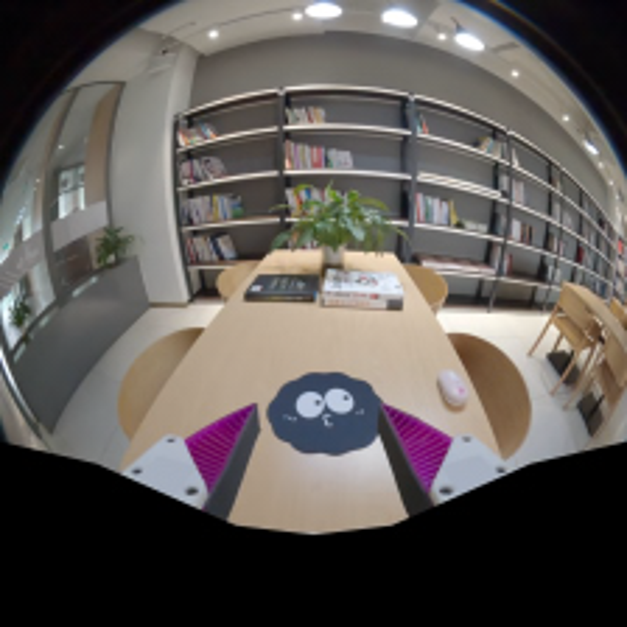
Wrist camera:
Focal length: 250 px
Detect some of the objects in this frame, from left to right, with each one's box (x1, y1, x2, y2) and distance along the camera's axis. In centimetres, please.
- wooden chair: [118, 327, 204, 439], 61.5 cm
- wooden chair: [216, 260, 258, 300], 118.0 cm
- black book: [244, 274, 319, 302], 86.3 cm
- dark gray cartoon coaster: [269, 372, 381, 456], 42.9 cm
- green potted plant: [272, 182, 409, 266], 82.4 cm
- white book: [322, 269, 403, 302], 81.8 cm
- wooden chair: [403, 263, 448, 314], 112.4 cm
- white computer mouse: [437, 369, 467, 406], 41.7 cm
- wooden chair: [448, 333, 532, 459], 51.8 cm

